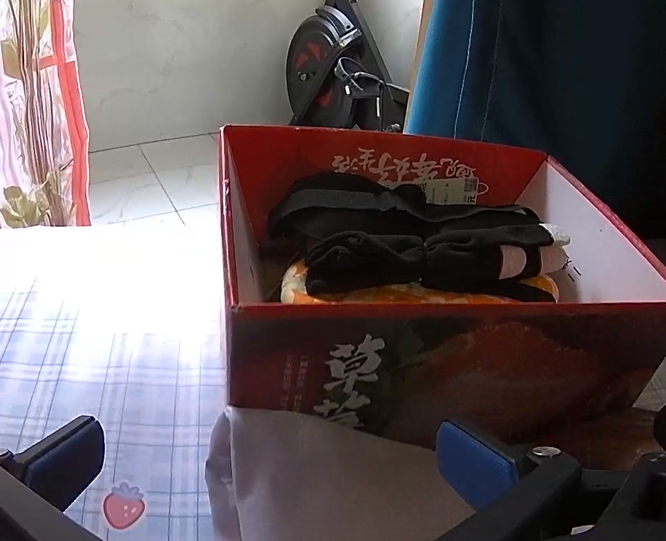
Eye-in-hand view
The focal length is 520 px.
Input: Estimate the distance from the camera to the pale cloth at (312,488).
Output: Approximately 8.9in.
Input: Between pixel (635,75) and pixel (374,352), what's closest to the camera?
Output: Pixel (374,352).
Input: Which of pixel (533,509) or pixel (264,133) is the shorter distance from the camera?
Output: Pixel (533,509).
Input: Tell me the distance between the camera and pixel (314,428).
Output: Approximately 10.0in.
Input: If I'm looking through this camera, how far away is pixel (293,349)?
Output: Approximately 9.4in.
Input: depth from camera for pixel (300,222)
Output: Approximately 14.9in.
